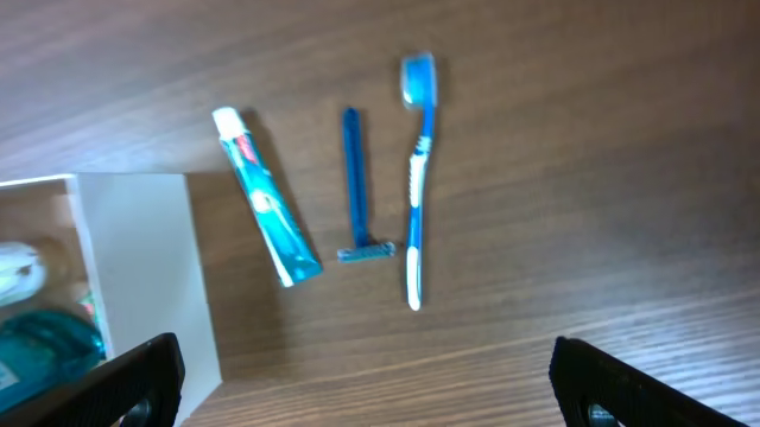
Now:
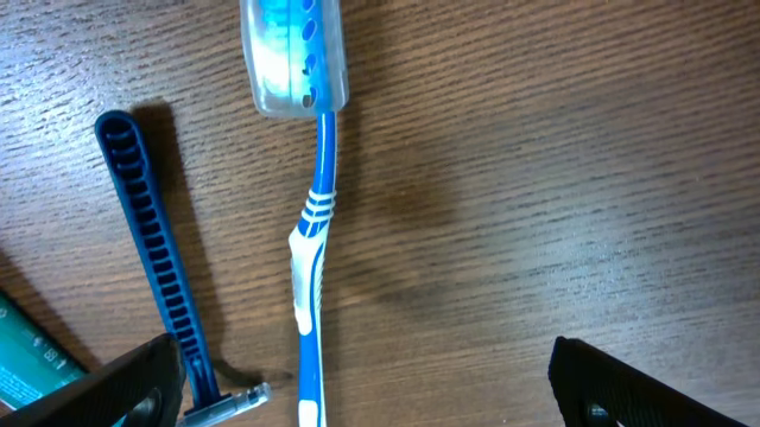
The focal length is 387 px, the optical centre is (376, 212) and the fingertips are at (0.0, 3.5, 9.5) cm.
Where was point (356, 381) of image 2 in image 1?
[437, 247]
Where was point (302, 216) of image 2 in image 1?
[416, 148]
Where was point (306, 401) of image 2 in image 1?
[412, 247]
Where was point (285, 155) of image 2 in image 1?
[409, 129]
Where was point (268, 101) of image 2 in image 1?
[408, 96]
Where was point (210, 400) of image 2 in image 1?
[364, 248]
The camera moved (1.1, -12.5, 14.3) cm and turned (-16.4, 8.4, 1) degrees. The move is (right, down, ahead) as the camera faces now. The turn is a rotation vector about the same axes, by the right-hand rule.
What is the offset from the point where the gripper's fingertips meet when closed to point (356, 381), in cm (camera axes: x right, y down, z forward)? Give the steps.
Match in image 1: (437, 247)
Lens distortion: small
Corrected for the turn = (437, 247) rotated by (16.4, -8.4, -1) degrees = (380, 135)
Shift in y = 135 - 381 = -246 px
Pixels from centre = 135 - 212 = -77 px
Depth = (focal length * move down - pixels from centre * move ahead) / shift = (387 * (-12.5) - (-77) * 14.3) / (-246) = (-4837.5 - (-1101.1)) / (-246) = -3736.4 / (-246) = 15.2 cm
Right of the camera = (x - centre x) * depth / focal length = (356 - 376) * 15.2 / 387 = -0.8 cm
Down from the camera = (y - centre y) * depth / focal length = (381 - 212) * 15.2 / 387 = 6.6 cm
Offset = (right, down, depth) - fingertips = (-0.8, 6.6, 15.2) - (0.0, 3.5, 9.5) = (-0.8, 3.1, 5.7) cm
Would the fingertips close on that exact spot? no
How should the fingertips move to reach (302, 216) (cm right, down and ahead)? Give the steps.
Match in image 1: (416, 148)
Lens distortion: small
Corrected for the turn = (416, 148) rotated by (16.4, -8.4, -1) degrees = (358, 25)
Shift in y = 25 - 216 = -191 px
Pixels from centre = 25 - 212 = -187 px
Depth = (focal length * move down - pixels from centre * move ahead) / shift = (387 * (-12.5) - (-187) * 14.3) / (-191) = (-4837.5 - (-2674.1)) / (-191) = -2163.4 / (-191) = 11.3 cm
Right of the camera = (x - centre x) * depth / focal length = (302 - 376) * 11.3 / 387 = -2.2 cm
Down from the camera = (y - centre y) * depth / focal length = (216 - 212) * 11.3 / 387 = 0.1 cm
Offset = (right, down, depth) - fingertips = (-2.2, 0.1, 11.3) - (0.0, 3.5, 9.5) = (-2.2, -3.4, 1.8) cm
Would the fingertips close on that exact spot? no
